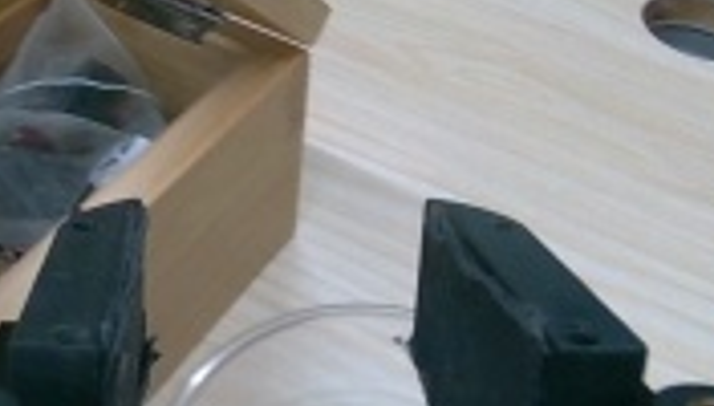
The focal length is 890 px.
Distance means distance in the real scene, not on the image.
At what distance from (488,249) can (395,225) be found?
0.688 ft

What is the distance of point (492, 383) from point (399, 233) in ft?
0.70

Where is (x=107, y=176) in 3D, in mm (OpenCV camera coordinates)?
(-63, -7, 215)

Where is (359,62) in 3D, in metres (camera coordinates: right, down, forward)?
(0.000, -0.056, 0.358)

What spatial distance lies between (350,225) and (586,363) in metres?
0.23

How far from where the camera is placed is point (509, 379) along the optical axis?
3.15 inches

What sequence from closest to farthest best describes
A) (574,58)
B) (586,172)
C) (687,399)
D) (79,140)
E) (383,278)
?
(687,399), (79,140), (383,278), (586,172), (574,58)

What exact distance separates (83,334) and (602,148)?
0.29 metres

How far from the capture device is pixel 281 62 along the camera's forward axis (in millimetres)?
230

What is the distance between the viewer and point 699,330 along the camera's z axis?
11.16 inches

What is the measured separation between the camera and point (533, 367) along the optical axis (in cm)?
7.5

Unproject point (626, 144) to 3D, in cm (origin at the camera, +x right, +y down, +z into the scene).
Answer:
(9.5, -2.1, 34.0)

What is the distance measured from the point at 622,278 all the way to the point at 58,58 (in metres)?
0.19

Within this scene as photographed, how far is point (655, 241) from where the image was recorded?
307mm

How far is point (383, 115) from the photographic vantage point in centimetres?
33.8

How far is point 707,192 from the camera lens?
0.33 metres

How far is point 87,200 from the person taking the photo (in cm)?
19.0

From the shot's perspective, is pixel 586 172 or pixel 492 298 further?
pixel 586 172

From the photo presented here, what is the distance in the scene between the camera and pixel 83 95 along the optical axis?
22.6 centimetres

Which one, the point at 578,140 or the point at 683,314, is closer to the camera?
the point at 683,314

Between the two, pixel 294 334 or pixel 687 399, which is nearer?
pixel 687 399

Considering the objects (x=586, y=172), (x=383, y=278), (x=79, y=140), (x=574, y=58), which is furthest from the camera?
(x=574, y=58)

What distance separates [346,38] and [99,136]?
0.548ft
